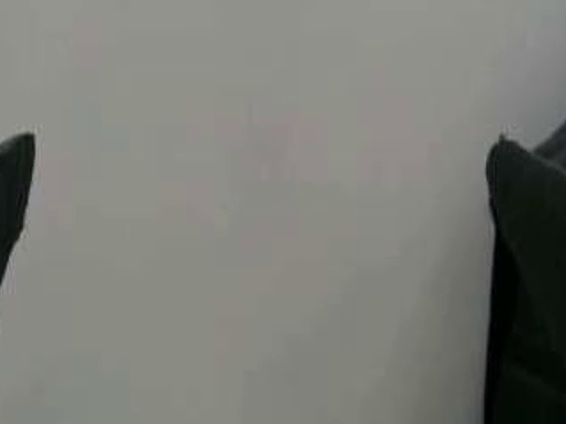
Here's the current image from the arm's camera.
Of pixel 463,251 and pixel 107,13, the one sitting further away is pixel 463,251.
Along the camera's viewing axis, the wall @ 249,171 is 467 millimeters out.
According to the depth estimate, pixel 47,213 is 439 millimeters from the camera.
